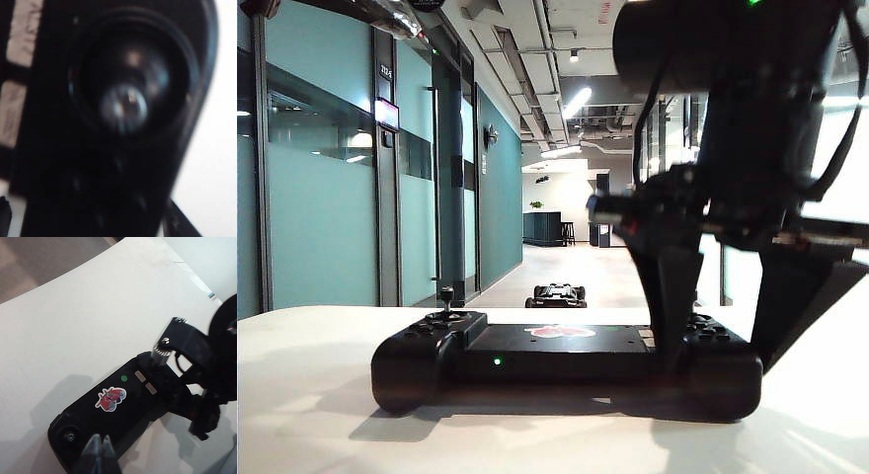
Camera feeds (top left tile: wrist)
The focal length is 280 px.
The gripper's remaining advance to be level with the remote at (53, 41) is 0.009 m.
